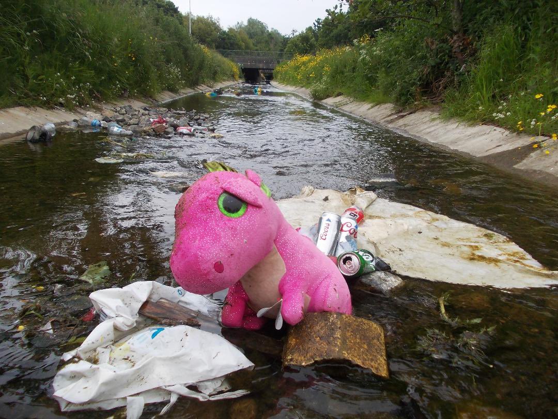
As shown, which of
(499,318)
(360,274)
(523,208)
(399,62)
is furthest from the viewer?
(399,62)

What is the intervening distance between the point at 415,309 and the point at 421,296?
186mm

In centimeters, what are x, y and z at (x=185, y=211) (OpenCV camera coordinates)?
(-42, 1, 159)

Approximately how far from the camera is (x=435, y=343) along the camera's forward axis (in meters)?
1.76

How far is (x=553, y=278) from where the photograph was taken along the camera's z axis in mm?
2387

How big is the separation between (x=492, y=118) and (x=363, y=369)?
6737mm

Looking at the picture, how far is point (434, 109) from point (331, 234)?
8.03 m

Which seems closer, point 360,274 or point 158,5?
point 360,274

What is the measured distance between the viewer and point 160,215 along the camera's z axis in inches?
138

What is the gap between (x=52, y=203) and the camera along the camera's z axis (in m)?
3.60

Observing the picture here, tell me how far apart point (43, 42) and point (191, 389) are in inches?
416

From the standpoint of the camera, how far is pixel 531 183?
4492mm

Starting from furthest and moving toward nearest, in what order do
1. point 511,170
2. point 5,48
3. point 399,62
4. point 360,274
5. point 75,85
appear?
point 399,62 → point 75,85 → point 5,48 → point 511,170 → point 360,274

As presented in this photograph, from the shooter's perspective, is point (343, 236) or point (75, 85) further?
point (75, 85)

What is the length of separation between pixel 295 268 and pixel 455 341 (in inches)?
34.4

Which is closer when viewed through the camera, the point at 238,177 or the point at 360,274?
the point at 238,177

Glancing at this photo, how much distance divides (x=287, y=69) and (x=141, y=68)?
28.9 metres

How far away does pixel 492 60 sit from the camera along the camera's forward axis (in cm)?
736

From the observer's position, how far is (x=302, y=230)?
2879 millimetres

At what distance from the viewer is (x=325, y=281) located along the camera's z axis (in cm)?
182

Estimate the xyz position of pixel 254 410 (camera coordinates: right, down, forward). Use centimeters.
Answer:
(-10, 78, 139)

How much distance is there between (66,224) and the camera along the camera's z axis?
313 cm

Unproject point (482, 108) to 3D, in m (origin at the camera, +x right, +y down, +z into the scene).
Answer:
(3.97, -1.97, 6.96)
